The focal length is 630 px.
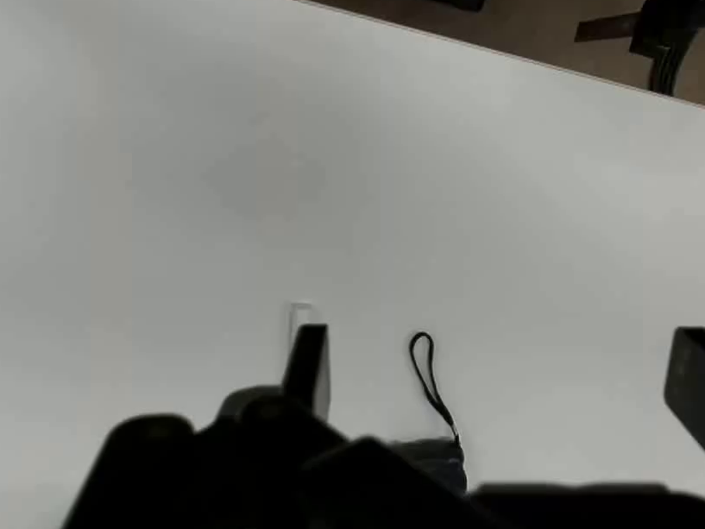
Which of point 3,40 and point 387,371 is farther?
point 387,371

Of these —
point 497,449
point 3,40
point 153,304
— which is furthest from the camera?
point 497,449

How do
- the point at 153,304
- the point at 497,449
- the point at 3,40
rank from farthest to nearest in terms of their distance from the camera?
the point at 497,449
the point at 153,304
the point at 3,40

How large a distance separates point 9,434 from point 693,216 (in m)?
0.561

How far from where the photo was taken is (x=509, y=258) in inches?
19.36

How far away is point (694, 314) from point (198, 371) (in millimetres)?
413

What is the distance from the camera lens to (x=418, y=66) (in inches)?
17.44

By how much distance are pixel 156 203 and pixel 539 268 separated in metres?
0.293

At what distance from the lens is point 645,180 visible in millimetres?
484

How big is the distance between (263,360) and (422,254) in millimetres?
149

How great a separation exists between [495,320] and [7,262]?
1.191ft

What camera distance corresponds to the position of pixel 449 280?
492 mm

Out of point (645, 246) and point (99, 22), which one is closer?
point (99, 22)

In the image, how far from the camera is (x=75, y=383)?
0.487m

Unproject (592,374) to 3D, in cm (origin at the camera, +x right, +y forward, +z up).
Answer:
(20.6, 53.2, -9.4)

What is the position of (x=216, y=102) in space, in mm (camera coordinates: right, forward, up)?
(-92, 437, 110)

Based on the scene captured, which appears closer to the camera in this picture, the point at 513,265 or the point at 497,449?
the point at 513,265

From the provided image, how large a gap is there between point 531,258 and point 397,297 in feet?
0.364

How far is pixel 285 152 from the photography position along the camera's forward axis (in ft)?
1.481

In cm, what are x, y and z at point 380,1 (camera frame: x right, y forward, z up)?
(4.9, 111.6, 46.2)

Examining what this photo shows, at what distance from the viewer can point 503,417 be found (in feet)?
1.755

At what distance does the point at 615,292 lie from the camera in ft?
1.676

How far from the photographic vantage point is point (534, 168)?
47.3 cm
